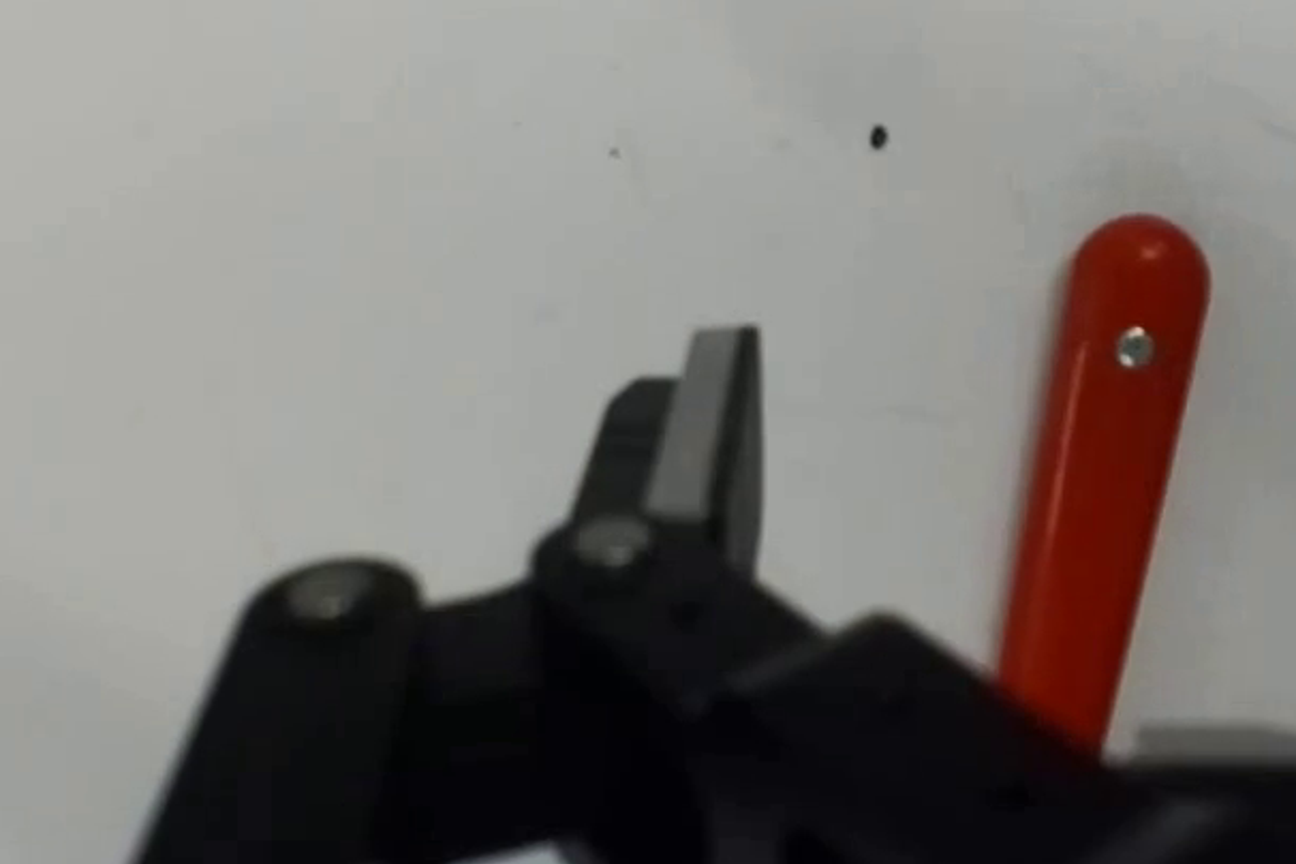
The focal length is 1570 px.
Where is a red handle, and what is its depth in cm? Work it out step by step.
Position in the image: (1138, 274)
Edges: (1034, 465), (1161, 491)
Apparent size = √((1161 - 1034)² + (491 - 465)²) = 130 px
True size ≈ 1.7 cm
Distance = focal length × true size / apparent size = 1570 × 1.7 / 130 = 20.5 cm
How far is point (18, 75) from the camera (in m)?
0.21
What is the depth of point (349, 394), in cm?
21.2
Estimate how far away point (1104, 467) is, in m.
0.20
